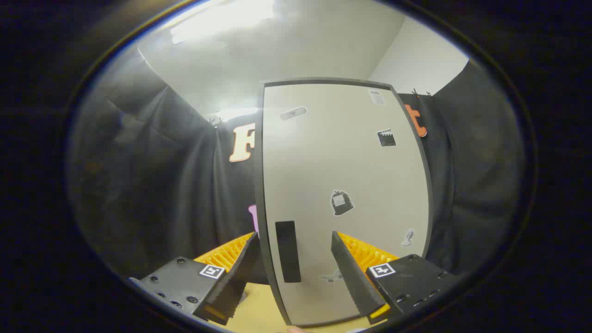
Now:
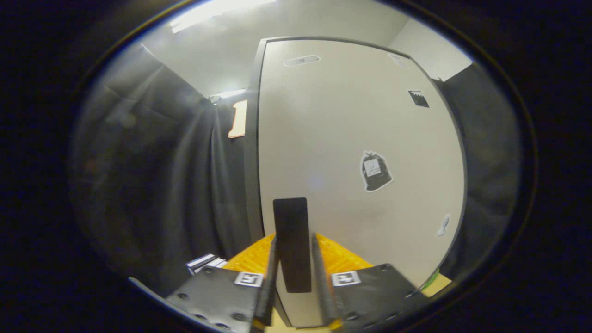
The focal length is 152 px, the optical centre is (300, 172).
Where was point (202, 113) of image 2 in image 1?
[205, 136]
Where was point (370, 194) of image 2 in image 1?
[337, 217]
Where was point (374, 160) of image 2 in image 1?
[340, 195]
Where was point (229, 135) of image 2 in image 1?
[230, 159]
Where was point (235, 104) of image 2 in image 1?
[235, 129]
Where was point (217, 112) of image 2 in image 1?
[217, 134]
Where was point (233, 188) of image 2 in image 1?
[235, 208]
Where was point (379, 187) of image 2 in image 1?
[344, 212]
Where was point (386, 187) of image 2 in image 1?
[349, 213]
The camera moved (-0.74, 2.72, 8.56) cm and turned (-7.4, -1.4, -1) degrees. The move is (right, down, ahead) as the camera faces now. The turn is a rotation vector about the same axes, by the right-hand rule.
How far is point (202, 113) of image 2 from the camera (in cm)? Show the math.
In image 1: (205, 136)
Lens distortion: too large to triangulate
Estimated depth ≈ 70.2 cm
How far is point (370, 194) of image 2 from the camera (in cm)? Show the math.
In image 1: (337, 217)
Lens distortion: too large to triangulate
Estimated depth ≈ 14.3 cm
